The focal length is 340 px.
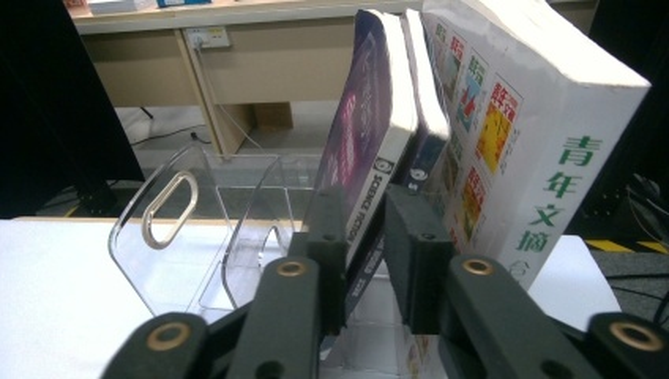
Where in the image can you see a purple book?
(358, 125)

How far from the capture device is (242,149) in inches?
73.88

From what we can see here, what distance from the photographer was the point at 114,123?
4.279 ft

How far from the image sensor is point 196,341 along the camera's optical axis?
5.4 centimetres

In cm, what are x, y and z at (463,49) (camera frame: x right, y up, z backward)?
(5.6, 6.2, -15.0)

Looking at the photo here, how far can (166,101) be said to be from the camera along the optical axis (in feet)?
5.37

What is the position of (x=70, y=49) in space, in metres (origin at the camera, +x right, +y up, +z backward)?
(-0.882, 0.468, -1.135)

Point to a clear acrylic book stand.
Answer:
(169, 237)

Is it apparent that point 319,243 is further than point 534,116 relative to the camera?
No

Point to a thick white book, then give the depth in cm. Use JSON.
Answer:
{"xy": [535, 119], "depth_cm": 9.7}

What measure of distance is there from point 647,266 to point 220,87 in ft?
5.71

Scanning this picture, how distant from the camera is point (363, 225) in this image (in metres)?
0.12

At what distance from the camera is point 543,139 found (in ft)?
0.30

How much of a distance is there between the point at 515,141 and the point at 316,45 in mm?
1391

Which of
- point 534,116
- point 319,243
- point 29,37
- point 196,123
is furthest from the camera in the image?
point 196,123

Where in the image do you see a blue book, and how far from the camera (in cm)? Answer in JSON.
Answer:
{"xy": [426, 135], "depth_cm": 9.5}

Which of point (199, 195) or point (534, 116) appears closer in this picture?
point (534, 116)

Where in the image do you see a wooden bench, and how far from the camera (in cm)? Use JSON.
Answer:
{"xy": [261, 63], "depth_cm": 145.1}

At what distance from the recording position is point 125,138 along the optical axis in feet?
4.43

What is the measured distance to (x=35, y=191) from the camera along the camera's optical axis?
1370mm

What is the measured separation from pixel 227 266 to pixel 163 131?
7.237ft

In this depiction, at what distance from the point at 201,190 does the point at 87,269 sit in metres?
0.20
